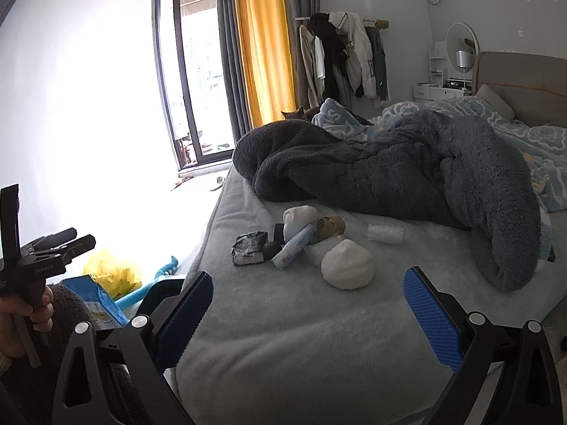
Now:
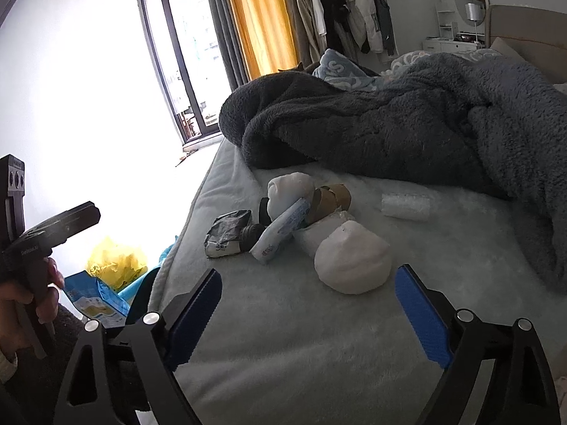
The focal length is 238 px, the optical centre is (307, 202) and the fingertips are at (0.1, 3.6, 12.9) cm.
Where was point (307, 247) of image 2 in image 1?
[314, 258]
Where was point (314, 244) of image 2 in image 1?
[319, 255]
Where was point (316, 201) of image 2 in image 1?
[320, 227]
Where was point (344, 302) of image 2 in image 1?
[342, 295]
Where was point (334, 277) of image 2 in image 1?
[335, 276]
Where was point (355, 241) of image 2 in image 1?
[350, 252]
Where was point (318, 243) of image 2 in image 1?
[324, 254]
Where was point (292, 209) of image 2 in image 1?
[305, 231]
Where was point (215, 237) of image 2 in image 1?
[240, 249]
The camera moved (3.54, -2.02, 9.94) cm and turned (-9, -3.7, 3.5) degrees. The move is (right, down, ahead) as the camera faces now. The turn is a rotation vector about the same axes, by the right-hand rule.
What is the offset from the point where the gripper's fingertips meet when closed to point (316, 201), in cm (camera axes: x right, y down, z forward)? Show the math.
Same point in image 1: (320, 227)
Lens distortion: small
Without the rotation = (320, 227) rotated by (9, 3.7, -3.5) degrees = (336, 188)
Parallax in x = 336 - 316 = 20 px
Pixels from centre = 336 - 307 = 29 px
Depth = (focal length × move right - pixels from centre × move ahead) / parallax = (238 × 3.54 - 29 × 9.94) / 20 = (842.52 - 288.26) / 20 = 554.26 / 20 = 27.7 cm
Right of the camera = (x - centre x) × depth / focal length = (316 - 307) × 27.7 / 238 = 1.0 cm
Down from the camera = (y - centre y) × depth / focal length = (201 - 202) × 27.7 / 238 = -0.1 cm
Offset = (right, down, depth) - fingertips = (1.0, -0.1, 27.7) - (0.1, 3.6, 12.9) = (0.9, -3.7, 14.8) cm
Would the fingertips close on that exact spot? no
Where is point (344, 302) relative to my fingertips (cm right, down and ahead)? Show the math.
Same point in image 1: (342, 295)
Lens distortion: small
Without the rotation = (342, 295) rotated by (9, 3.7, -3.5) degrees = (360, 252)
Parallax in y = 252 - 302 = -50 px
Pixels from centre = 252 - 202 = 50 px
Depth = (focal length × move down - pixels from centre × move ahead) / parallax = (238 × (-2.02) - 50 × 9.94) / (-50) = (-480.76 - 497) / (-50) = -977.76 / (-50) = 19.6 cm
Right of the camera ≈ 3.3 cm
Down from the camera ≈ 8.9 cm
Offset = (right, down, depth) - fingertips = (3.3, 8.9, 19.6) - (0.1, 3.6, 12.9) = (3.2, 5.3, 6.7) cm
Would the fingertips close on that exact spot? no
